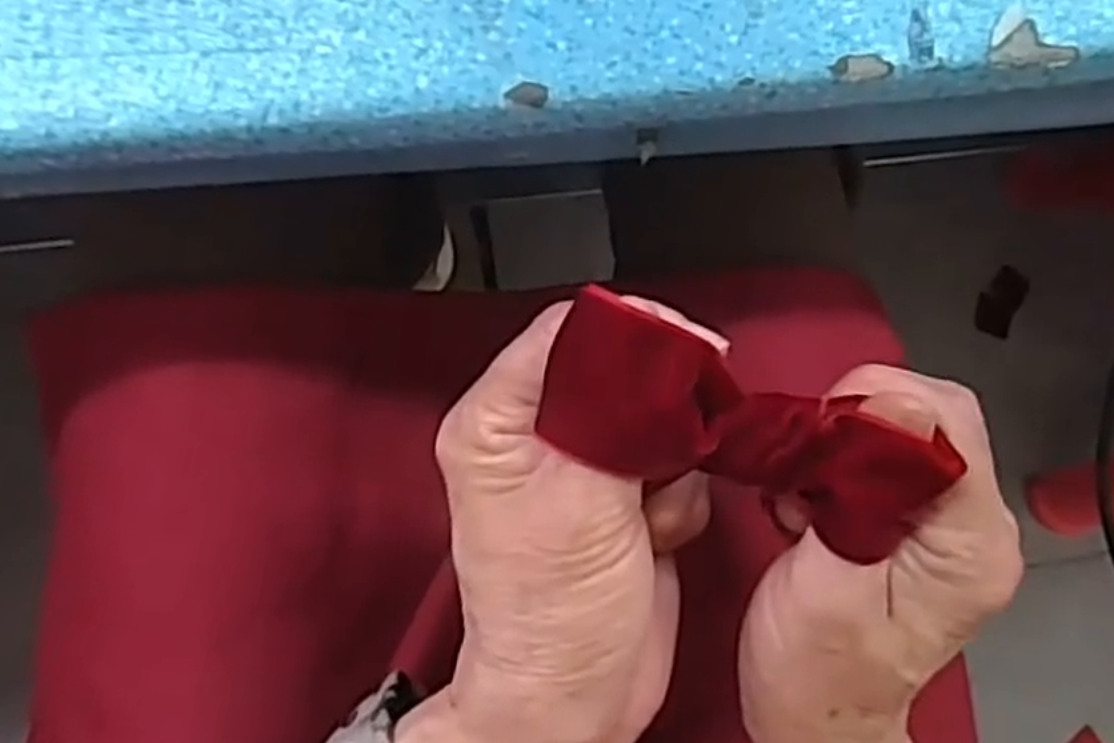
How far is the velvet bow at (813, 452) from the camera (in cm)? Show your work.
Opposite edges: (549, 349), (919, 523)
Real size ≈ 9.7 cm
Size in pixels = √((919 − 549)² + (523 − 349)²) = 409 px
Focal length ≈ 1050 px
Depth = focal length × real size ÷ size in pixels = 1050 × 9.7 ÷ 409 = 24.9 cm
